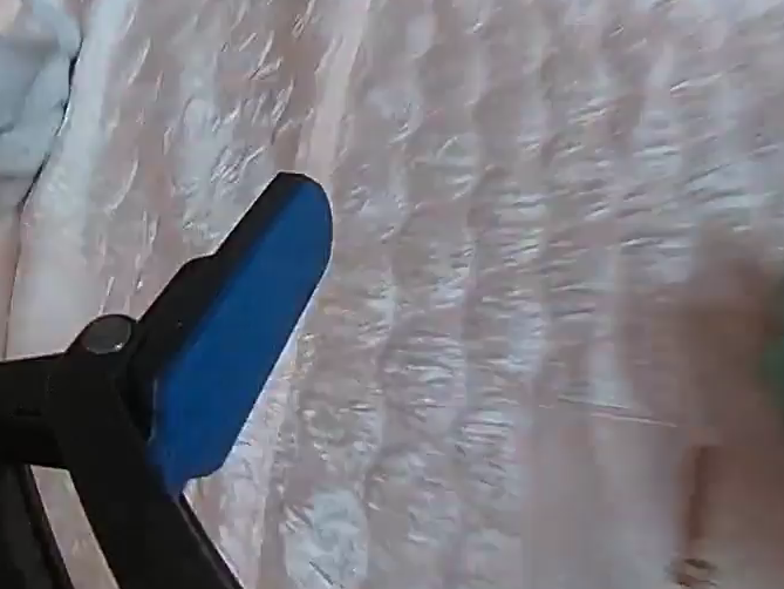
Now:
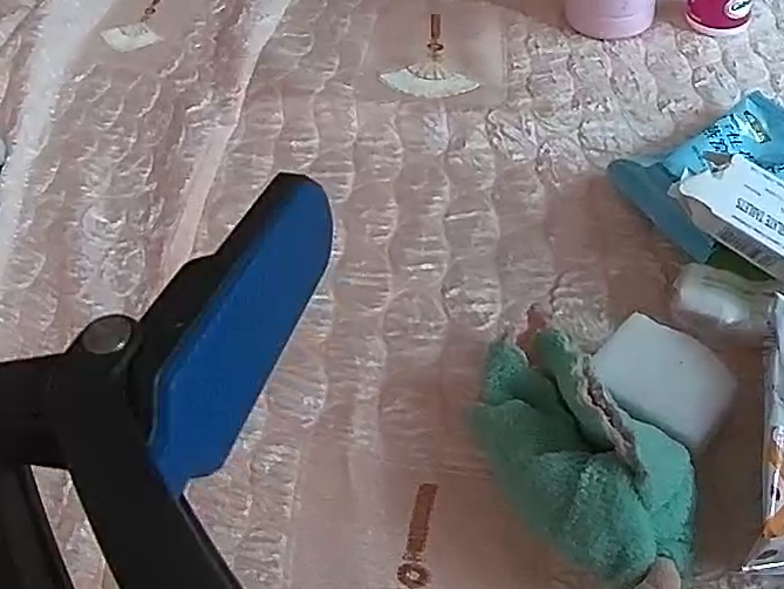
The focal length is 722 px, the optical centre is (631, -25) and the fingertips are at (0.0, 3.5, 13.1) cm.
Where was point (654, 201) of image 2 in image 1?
out of view
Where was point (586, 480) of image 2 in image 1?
out of view
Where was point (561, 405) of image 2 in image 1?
out of view
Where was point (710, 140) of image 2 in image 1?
out of view
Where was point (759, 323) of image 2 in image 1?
out of view
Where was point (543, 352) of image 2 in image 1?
out of view
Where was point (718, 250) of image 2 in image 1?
out of view
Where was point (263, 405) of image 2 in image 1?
[454, 360]
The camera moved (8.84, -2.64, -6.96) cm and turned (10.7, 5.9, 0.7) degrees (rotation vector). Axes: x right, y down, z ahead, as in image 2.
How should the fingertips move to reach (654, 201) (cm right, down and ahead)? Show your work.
Same point in image 1: out of view, so can't triangulate
Estimated depth ≈ 35.2 cm
Right of the camera ≈ 1.1 cm
Down from the camera ≈ 11.4 cm
From the fingertips = (right, down, depth) - fingertips = (1.1, 11.4, 35.2) - (0.0, 3.5, 13.1) = (1.1, 7.9, 22.1) cm
Between the fingers? no
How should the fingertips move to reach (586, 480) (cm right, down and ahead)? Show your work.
Same point in image 1: out of view, so can't triangulate
Estimated depth ≈ 19.8 cm
Right of the camera ≈ -1.5 cm
Down from the camera ≈ 16.9 cm
From the fingertips = (right, down, depth) - fingertips = (-1.5, 16.9, 19.8) - (0.0, 3.5, 13.1) = (-1.5, 13.4, 6.7) cm
Between the fingers? no
